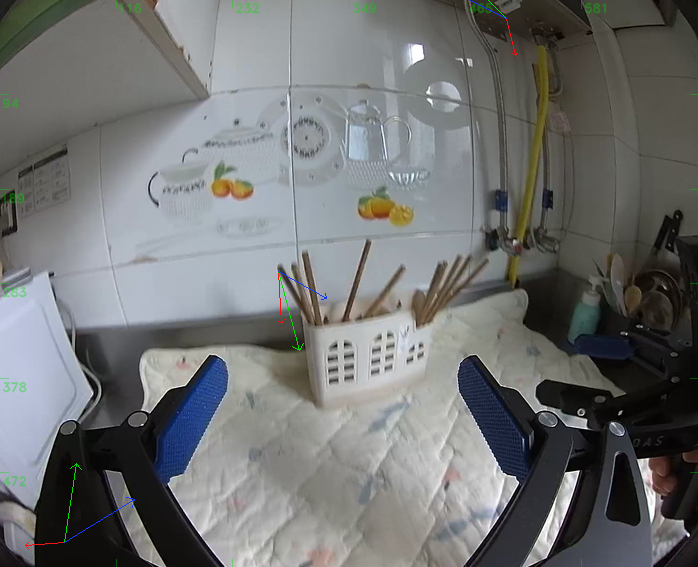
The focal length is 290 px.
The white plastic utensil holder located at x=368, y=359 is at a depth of 39.1 cm.
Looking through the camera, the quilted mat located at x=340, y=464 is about 30.1 cm away.
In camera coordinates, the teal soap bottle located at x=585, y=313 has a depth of 46.6 cm.
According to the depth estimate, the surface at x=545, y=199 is 49.6 cm from the camera.
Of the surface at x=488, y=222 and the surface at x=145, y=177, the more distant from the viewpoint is the surface at x=488, y=222.
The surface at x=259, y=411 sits 38.7 cm from the camera.
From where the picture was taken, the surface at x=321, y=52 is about 34.7 cm away.
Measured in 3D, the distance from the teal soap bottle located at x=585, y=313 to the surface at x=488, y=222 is 30.6 cm.
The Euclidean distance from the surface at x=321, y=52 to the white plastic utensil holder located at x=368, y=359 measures 48.1 cm.
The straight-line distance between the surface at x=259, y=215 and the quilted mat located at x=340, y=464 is 36.5 cm.
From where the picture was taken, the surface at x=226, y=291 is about 43.6 cm away.
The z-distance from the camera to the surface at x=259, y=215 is 41.3 cm.
